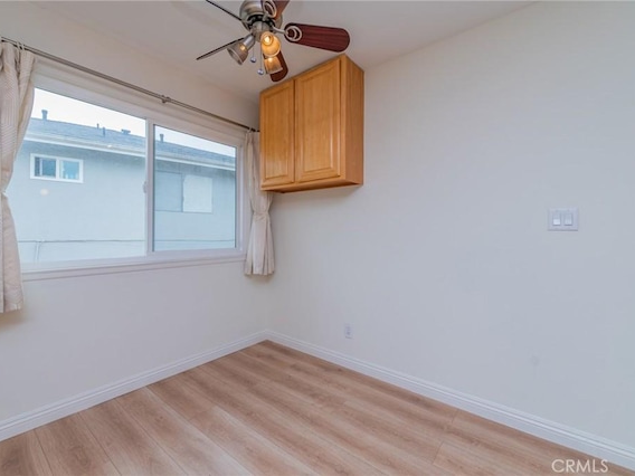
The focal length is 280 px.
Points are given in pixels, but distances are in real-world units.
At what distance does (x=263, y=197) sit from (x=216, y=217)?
1.67 ft

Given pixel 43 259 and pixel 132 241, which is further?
pixel 132 241

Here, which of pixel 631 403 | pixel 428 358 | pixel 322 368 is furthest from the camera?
pixel 322 368

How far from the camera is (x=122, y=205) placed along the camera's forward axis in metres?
2.12

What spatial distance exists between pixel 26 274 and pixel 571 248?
314 cm

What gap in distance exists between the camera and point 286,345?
296cm

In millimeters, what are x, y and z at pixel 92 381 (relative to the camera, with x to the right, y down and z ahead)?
(-1551, 988, 1906)

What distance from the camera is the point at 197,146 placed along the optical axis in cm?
260

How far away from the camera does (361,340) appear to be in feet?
8.04

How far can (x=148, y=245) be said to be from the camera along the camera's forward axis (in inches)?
88.5

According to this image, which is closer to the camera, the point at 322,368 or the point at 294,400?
the point at 294,400

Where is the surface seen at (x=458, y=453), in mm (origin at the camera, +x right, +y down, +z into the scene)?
(761, 1165, 1560)

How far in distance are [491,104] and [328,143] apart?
3.62ft

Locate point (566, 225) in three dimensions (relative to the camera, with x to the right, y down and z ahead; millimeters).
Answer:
(1380, -71, 1624)

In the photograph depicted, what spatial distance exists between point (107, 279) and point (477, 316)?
8.41 feet

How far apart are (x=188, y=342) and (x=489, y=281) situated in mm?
2407

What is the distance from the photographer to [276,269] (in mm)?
3058

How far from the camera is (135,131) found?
220 centimetres

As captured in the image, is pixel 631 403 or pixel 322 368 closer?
pixel 631 403

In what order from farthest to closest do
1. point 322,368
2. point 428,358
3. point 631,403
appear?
point 322,368 → point 428,358 → point 631,403

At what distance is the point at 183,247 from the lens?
251 centimetres

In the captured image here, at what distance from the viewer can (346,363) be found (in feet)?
8.31

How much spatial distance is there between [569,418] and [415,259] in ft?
3.96
